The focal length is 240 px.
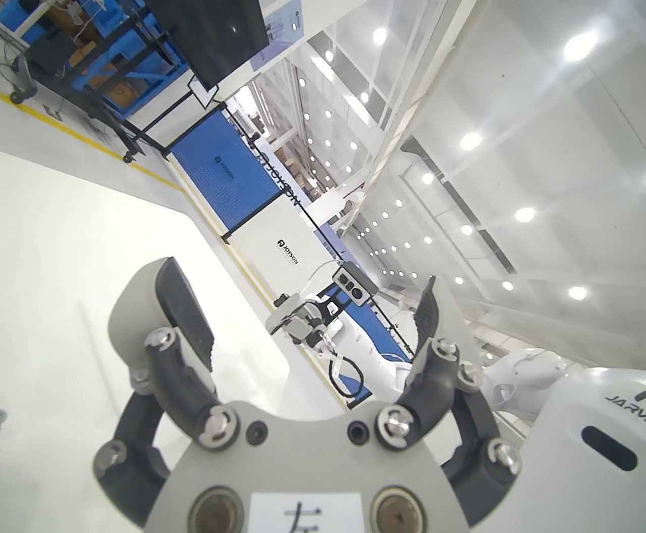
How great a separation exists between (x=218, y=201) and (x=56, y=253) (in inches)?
136.36

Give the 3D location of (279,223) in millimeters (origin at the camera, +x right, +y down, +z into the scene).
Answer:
(-494, -629, 3445)

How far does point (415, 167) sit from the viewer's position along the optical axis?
5.342 m

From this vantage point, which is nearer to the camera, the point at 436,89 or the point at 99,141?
the point at 99,141

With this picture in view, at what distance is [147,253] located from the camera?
0.464 m

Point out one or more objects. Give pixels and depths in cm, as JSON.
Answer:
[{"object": "dark screen", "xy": [212, 36], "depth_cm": 199.9}]

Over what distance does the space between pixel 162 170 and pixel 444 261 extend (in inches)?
264.01

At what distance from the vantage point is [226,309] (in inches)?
24.82

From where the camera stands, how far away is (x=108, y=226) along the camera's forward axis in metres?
0.406

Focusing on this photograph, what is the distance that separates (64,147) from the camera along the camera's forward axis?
61.41 inches

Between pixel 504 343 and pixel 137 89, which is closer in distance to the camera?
pixel 137 89

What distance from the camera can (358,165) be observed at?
6.711 m

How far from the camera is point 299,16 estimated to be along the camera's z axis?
9.121ft

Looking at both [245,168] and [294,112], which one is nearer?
[245,168]

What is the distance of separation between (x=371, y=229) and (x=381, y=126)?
299.6 cm

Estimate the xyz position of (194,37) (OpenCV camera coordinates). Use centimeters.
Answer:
(-101.8, -195.5, 189.8)

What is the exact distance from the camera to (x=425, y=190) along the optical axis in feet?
18.254

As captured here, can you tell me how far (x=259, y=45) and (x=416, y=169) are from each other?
4.141m
